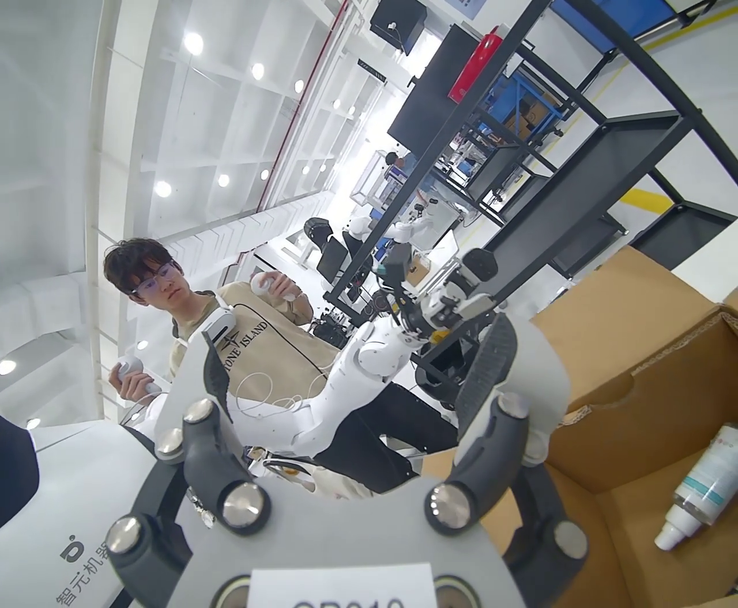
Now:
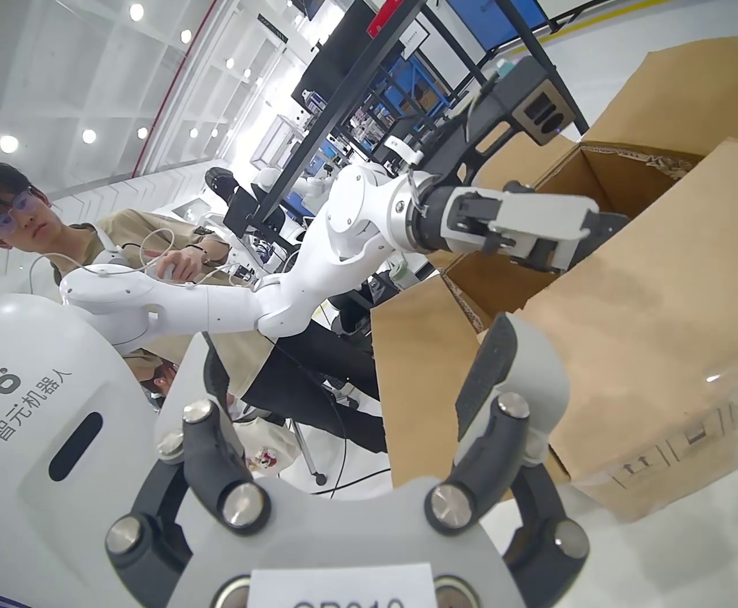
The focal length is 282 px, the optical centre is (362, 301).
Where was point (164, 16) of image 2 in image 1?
[281, 71]
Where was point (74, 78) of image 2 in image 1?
[211, 133]
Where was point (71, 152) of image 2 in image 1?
[210, 194]
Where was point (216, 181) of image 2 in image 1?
[313, 230]
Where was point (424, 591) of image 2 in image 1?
on the gripper
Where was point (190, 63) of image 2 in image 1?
[303, 109]
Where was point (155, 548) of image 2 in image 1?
on the gripper
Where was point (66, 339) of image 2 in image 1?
[127, 482]
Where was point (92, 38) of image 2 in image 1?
[223, 99]
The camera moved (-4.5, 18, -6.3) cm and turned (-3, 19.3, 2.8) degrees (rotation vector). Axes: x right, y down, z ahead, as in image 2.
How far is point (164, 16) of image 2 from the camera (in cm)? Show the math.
Match in image 1: (281, 71)
Lens distortion: too large to triangulate
Estimated depth ≈ 310.5 cm
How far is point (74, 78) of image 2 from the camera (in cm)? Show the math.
Match in image 1: (211, 133)
Lens distortion: too large to triangulate
Estimated depth ≈ 266.9 cm
